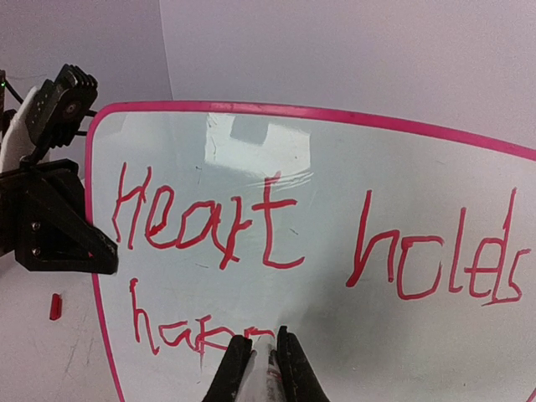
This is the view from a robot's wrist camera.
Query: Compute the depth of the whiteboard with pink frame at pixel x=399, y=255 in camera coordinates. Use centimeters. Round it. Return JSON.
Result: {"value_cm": 13}
